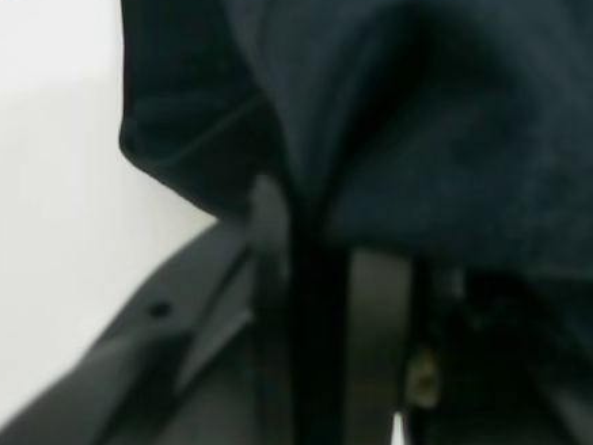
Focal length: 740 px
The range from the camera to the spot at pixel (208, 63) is 19.9 centimetres.
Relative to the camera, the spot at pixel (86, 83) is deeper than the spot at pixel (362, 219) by 12.4 centimetres.
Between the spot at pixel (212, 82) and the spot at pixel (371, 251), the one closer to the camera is the spot at pixel (371, 251).
